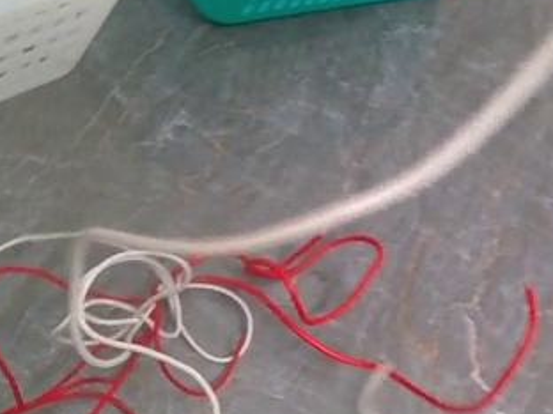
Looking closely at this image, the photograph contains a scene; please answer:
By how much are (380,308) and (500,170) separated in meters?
0.135

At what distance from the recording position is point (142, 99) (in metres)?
0.356

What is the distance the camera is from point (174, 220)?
32.3 cm

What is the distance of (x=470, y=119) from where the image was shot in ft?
1.393

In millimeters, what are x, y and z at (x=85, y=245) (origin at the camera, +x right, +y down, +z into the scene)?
(-78, 16, 303)

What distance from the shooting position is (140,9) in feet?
1.271

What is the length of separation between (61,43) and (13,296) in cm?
10.5

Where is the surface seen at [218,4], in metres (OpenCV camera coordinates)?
(-0.029, -0.107, 0.380)

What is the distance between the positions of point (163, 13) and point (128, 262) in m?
0.155

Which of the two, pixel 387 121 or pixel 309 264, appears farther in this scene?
pixel 387 121

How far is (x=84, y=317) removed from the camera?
0.287m

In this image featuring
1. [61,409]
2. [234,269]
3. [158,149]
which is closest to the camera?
[61,409]

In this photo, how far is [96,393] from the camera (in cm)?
27.2

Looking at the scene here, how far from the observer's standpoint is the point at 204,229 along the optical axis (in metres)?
0.325

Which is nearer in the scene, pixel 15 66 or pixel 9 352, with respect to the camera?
pixel 9 352

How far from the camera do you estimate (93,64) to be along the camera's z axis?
35.8 cm

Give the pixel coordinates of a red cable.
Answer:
(529, 317)

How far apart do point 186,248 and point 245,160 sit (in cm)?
6.1
